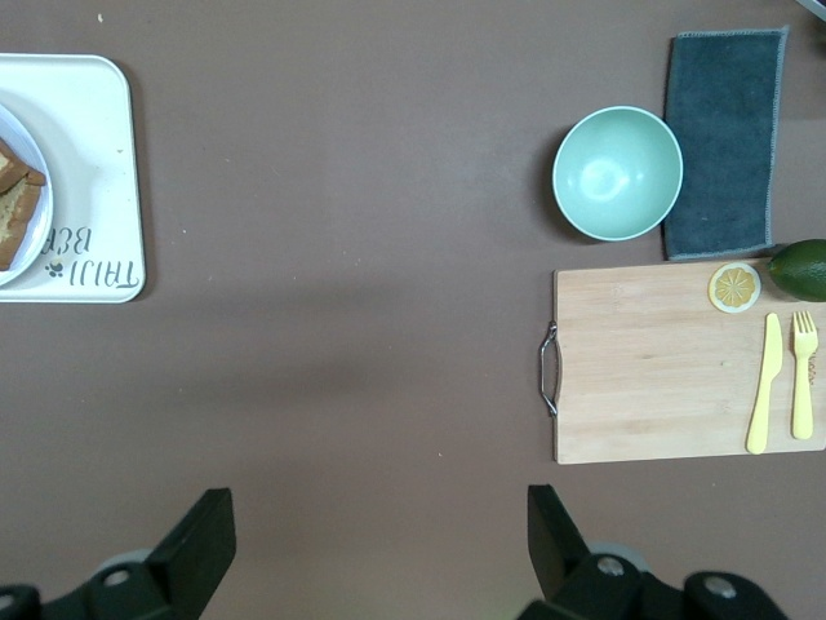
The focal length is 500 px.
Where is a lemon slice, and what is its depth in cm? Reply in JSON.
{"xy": [736, 283], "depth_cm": 56.0}
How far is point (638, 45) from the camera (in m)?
0.530
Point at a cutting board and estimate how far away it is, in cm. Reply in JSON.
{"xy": [658, 368], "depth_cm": 58.1}
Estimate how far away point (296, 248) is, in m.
0.567
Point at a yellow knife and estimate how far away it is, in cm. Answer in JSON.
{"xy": [772, 345], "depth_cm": 57.4}
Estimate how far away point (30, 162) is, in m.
0.532
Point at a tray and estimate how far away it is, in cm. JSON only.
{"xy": [70, 100], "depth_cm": 54.0}
